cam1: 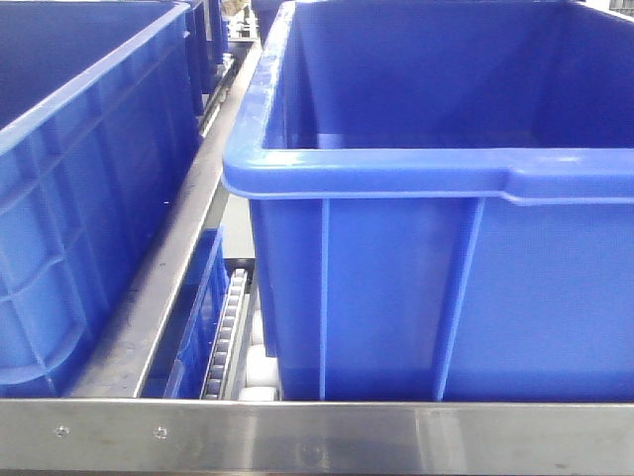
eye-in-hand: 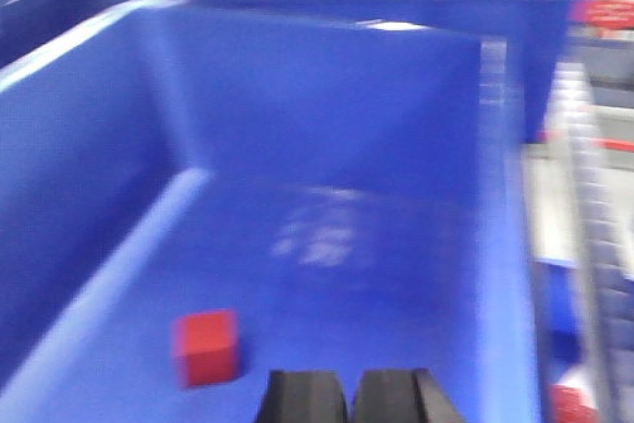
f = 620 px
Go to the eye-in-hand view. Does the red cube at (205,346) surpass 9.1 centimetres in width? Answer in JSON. {"estimate": false}
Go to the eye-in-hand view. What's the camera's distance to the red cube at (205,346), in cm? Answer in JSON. {"estimate_cm": 41.1}
